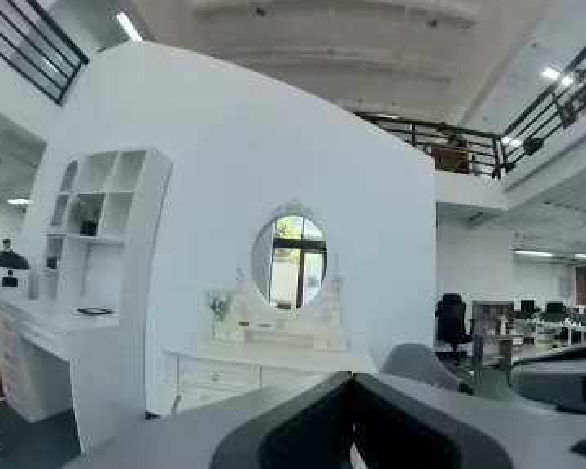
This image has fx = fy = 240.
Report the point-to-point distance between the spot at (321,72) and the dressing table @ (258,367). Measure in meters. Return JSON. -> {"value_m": 6.08}
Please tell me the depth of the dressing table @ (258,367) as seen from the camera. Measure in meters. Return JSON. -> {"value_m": 0.99}
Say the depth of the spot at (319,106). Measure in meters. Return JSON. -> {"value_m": 1.74}
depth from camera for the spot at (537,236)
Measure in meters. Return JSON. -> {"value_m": 3.51}
